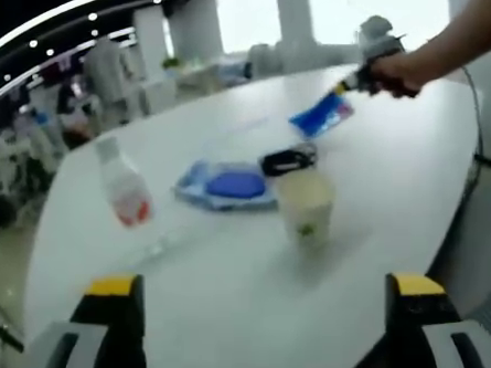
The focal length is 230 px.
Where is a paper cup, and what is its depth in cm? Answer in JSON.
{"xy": [303, 191], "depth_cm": 28.6}
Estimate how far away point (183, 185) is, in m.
0.412
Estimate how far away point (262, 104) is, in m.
0.858
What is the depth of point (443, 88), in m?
0.962
